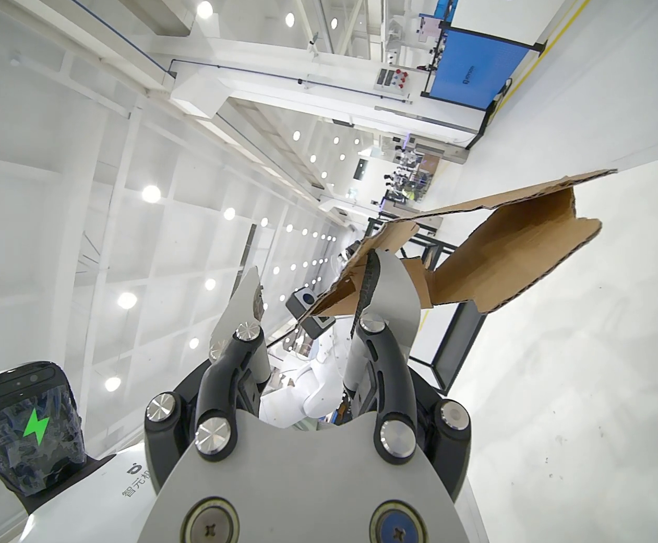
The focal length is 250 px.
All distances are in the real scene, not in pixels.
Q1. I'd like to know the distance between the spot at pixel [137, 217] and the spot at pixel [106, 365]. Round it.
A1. Straight line: 211 cm.

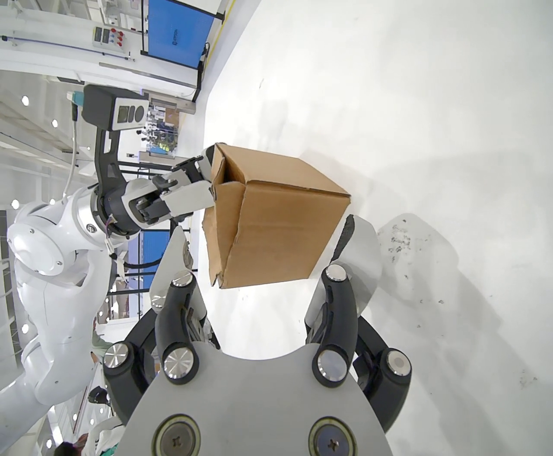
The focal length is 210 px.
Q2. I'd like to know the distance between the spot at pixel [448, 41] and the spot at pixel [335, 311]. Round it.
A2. Straight line: 14 cm.

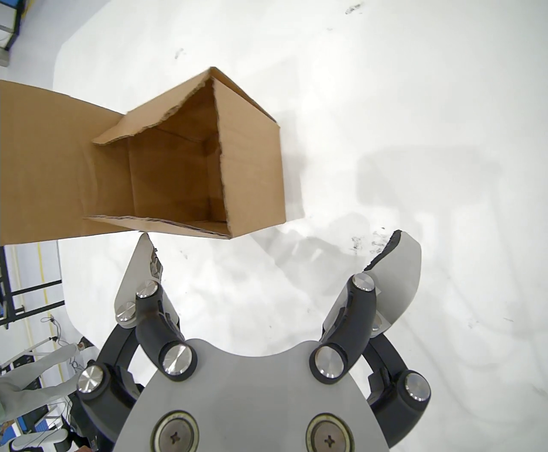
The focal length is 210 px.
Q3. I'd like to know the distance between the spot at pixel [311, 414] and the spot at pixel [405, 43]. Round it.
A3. Straight line: 19 cm.

